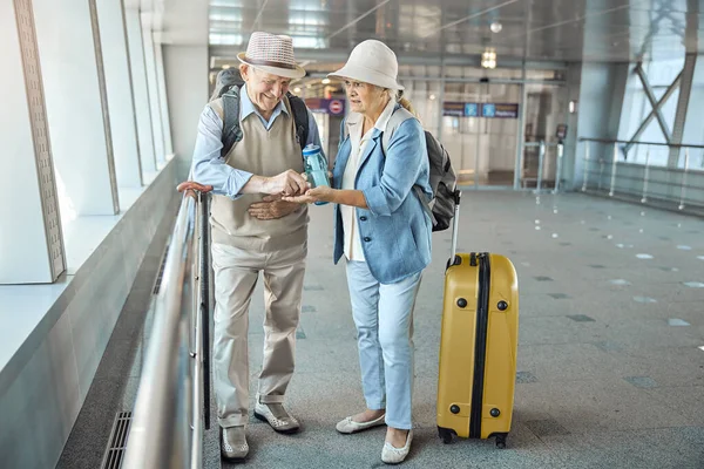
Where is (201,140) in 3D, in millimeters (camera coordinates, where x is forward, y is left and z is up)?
(2695, 624, 391)

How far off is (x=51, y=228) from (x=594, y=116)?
14.9 metres

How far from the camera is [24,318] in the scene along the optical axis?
263 cm

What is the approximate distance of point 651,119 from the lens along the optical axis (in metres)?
15.2

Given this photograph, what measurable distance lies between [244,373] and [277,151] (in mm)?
985

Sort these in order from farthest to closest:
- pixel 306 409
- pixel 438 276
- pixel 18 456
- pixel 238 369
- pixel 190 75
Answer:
pixel 190 75 → pixel 438 276 → pixel 306 409 → pixel 238 369 → pixel 18 456

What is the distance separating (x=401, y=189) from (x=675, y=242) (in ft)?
24.8

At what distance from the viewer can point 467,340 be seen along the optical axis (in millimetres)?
2852

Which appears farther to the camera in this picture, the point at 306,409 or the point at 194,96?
the point at 194,96

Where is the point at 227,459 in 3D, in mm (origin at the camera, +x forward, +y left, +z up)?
(2779, 534, -960)

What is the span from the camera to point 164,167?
11.3 meters

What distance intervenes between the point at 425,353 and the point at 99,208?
2897 mm

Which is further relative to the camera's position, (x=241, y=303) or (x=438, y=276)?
(x=438, y=276)

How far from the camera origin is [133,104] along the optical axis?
7.31m

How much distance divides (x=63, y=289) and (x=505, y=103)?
14.3 m

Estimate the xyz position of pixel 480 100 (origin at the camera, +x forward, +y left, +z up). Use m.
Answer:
(15.91, -3.14, 3.28)

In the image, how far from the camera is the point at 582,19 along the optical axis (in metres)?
9.20

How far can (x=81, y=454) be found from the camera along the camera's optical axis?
2875 mm

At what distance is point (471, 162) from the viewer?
1622 cm

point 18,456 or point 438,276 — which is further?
point 438,276

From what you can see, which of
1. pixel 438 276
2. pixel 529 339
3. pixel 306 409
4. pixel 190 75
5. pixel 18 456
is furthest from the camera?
pixel 190 75

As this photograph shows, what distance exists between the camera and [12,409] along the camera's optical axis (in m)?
2.25

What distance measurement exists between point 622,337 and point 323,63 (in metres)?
11.6
